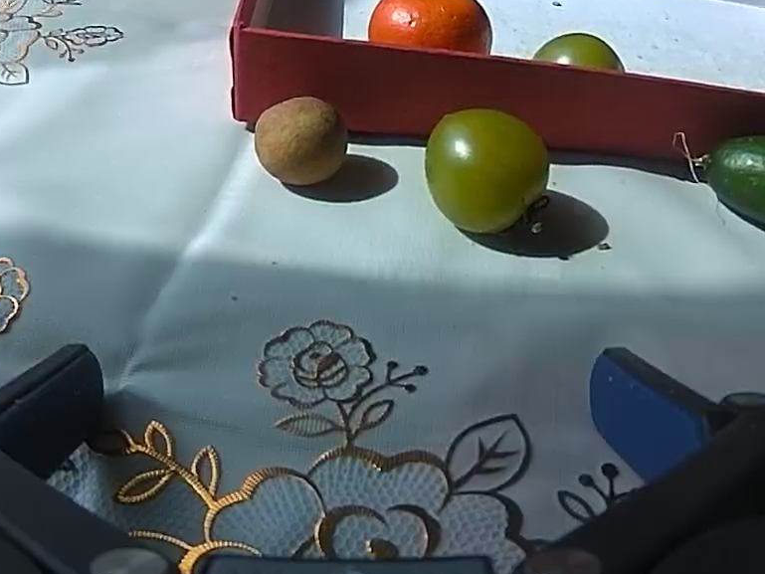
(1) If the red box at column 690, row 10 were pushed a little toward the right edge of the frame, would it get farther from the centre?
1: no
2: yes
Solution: 2
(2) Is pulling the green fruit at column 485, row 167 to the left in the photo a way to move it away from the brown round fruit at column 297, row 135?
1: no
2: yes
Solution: 1
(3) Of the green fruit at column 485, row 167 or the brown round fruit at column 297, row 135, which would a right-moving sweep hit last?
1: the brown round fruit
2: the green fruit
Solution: 2
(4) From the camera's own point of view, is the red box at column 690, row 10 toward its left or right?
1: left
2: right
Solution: 2
